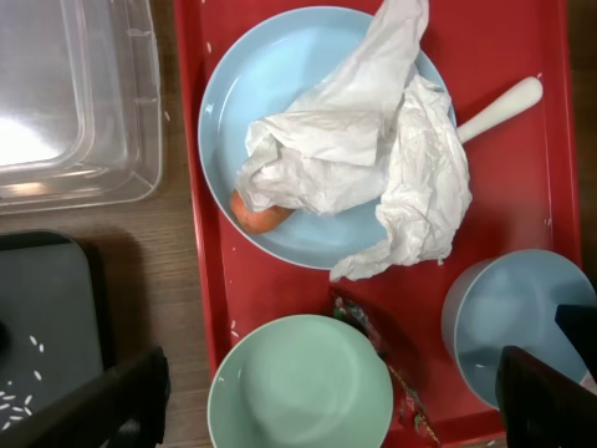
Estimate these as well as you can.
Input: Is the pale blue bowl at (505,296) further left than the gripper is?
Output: nope
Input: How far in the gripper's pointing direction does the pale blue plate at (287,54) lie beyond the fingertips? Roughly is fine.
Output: Roughly 24 cm ahead of the tips.
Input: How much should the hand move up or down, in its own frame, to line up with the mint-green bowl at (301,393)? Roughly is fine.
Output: Move 17 cm down.
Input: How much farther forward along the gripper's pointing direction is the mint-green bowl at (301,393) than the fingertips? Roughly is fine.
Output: Close to 14 cm.
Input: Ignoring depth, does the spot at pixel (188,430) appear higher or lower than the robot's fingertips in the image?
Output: In the image, the spot at pixel (188,430) appears lower than the robot's fingertips.
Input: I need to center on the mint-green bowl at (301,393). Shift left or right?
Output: The answer is left.
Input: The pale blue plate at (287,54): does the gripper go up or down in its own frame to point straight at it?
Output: Move up.
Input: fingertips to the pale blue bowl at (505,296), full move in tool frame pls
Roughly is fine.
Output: Shift 14 cm right, 12 cm down and 19 cm forward.
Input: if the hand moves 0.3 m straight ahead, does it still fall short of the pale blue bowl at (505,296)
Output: nope
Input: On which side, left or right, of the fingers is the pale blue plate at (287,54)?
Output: Left, judging by the image.
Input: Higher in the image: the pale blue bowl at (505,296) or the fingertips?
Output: The pale blue bowl at (505,296) is higher in the image.
